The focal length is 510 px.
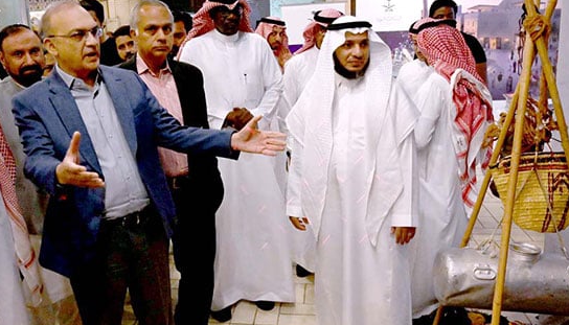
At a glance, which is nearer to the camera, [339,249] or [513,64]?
[339,249]

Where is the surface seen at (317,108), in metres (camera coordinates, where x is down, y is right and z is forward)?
(-0.27, 0.16, 2.51)

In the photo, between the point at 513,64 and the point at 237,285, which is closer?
the point at 237,285

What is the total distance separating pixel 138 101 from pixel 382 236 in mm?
1252

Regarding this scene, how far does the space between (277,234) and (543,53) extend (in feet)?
6.15

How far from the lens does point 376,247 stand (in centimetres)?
243

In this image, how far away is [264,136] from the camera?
2195 mm

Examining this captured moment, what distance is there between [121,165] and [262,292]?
5.39 feet

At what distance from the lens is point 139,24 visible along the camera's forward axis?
8.22ft

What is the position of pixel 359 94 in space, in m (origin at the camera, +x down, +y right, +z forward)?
(-0.32, 0.35, 2.46)

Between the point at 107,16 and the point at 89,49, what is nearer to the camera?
the point at 89,49

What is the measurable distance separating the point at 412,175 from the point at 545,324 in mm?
1339

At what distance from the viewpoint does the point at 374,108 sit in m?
2.39

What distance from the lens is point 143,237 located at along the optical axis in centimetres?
210

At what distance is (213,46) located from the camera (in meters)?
3.26

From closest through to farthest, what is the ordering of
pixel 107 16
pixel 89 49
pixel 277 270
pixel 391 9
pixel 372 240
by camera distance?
1. pixel 89 49
2. pixel 372 240
3. pixel 277 270
4. pixel 391 9
5. pixel 107 16

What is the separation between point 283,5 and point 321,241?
468 centimetres

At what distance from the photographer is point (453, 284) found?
2.18 m

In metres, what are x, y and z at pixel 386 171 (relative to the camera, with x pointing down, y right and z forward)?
(0.04, 0.47, 2.39)

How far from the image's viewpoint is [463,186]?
319 cm

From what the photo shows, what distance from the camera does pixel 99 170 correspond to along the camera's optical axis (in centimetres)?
191

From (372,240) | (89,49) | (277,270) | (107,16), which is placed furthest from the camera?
(107,16)

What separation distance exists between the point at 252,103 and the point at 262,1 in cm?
400
